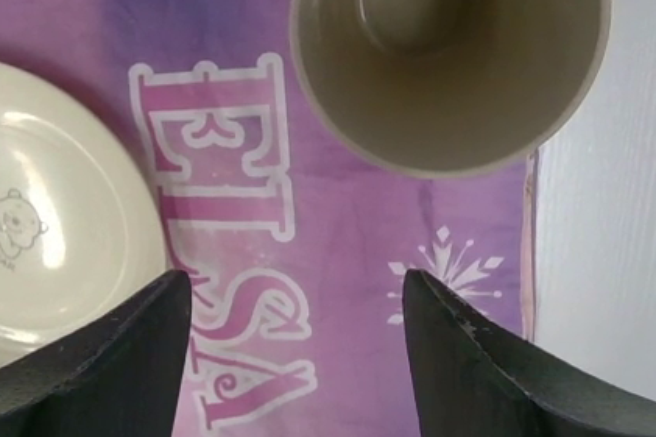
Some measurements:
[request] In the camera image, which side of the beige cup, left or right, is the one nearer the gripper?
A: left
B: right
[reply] A
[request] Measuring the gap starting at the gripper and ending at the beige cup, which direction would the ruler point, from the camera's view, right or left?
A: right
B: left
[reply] A
